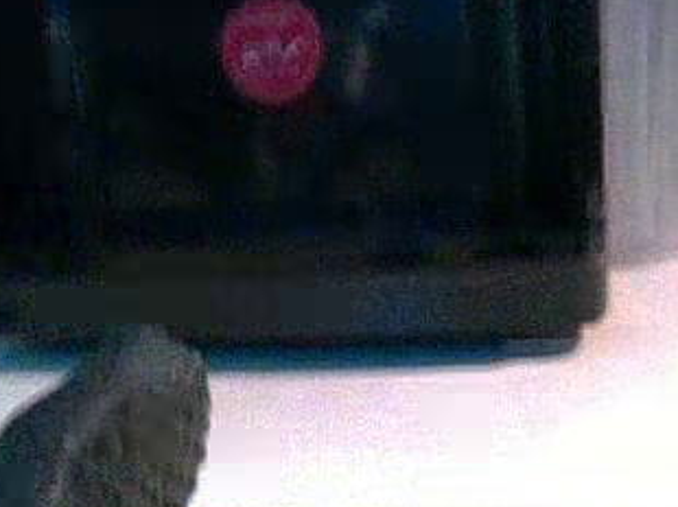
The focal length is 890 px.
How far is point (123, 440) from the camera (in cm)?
7.9
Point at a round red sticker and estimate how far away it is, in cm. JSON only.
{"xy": [272, 36], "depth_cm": 38.3}
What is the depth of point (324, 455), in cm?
26.0
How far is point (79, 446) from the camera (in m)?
0.072
